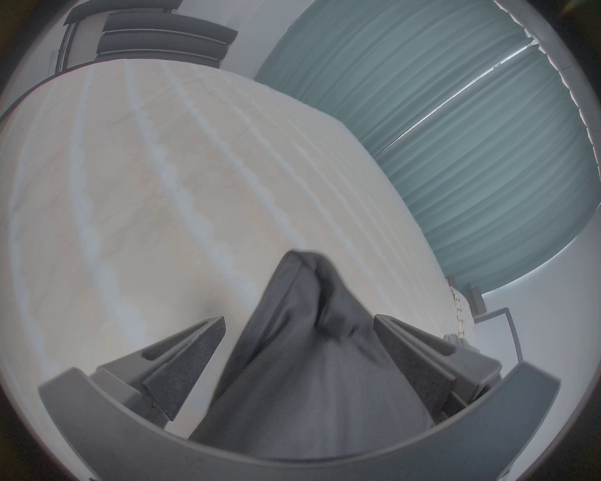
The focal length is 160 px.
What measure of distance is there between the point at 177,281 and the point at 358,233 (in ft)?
0.829

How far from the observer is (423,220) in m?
1.172

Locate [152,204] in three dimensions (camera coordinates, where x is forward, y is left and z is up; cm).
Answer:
(9.3, 11.0, 2.7)

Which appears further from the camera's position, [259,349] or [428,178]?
[428,178]

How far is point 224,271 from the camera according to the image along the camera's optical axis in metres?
0.110

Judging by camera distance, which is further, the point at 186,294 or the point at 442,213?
the point at 442,213

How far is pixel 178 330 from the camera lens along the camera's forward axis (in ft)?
0.249

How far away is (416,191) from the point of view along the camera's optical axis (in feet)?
3.662

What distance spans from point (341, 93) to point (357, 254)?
5.108 ft

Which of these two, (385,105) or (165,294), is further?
(385,105)

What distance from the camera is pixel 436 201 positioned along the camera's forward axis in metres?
1.049

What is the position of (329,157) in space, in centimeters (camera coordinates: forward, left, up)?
(35.5, -6.9, 19.5)

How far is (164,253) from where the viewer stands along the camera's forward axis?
8.8 cm

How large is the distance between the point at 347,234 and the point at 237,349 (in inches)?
8.02

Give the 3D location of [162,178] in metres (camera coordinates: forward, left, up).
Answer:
(0.105, 0.114, 0.052)

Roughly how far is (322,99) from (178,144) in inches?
63.75

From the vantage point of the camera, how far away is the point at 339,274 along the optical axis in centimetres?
18.3

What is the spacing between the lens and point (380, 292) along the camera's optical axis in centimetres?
22.8

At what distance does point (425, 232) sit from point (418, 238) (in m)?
0.727

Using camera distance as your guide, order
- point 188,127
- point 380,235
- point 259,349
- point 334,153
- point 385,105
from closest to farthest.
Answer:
point 259,349 < point 188,127 < point 380,235 < point 334,153 < point 385,105

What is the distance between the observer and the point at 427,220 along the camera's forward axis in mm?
1151

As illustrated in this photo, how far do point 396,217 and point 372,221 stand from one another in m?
0.277

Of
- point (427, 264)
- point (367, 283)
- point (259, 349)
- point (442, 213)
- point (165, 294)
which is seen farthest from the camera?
point (442, 213)
